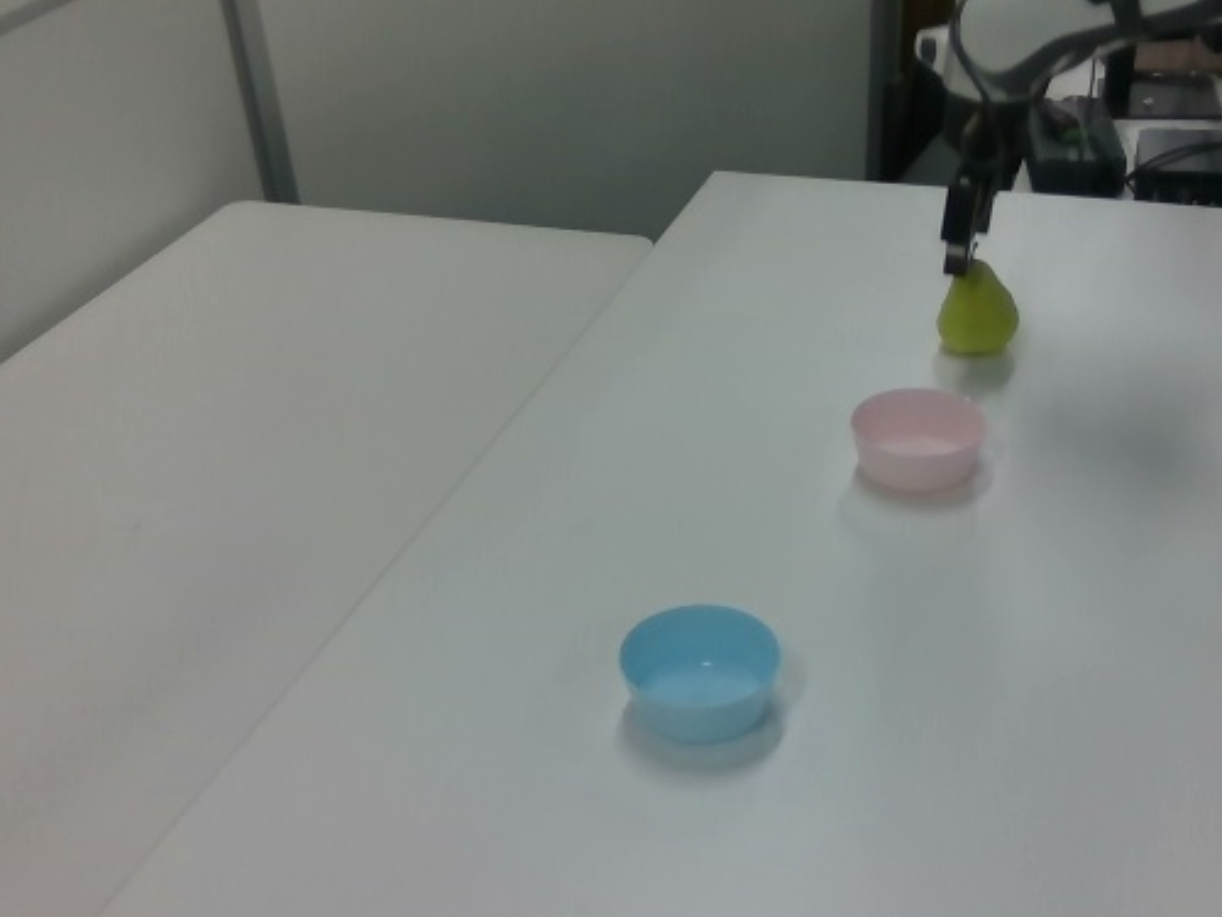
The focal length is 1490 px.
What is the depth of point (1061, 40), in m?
1.129
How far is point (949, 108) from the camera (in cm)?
134.7
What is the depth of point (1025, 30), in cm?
113.9
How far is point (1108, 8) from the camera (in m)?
1.092
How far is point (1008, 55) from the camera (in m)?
1.157
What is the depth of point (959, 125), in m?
1.342
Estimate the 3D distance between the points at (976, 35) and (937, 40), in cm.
18.3
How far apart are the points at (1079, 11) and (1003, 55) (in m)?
0.069
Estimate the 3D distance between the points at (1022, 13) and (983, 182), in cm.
24.3
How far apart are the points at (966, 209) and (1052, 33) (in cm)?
23.3
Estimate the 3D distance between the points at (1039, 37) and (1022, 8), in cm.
2.6
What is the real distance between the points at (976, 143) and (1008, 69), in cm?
17.5
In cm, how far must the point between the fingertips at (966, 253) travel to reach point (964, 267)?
5.2
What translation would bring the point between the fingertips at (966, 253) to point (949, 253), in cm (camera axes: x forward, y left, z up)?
-4.8, 2.7, -1.0
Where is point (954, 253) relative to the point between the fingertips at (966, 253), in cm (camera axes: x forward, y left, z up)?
-5.7, 2.4, -1.2
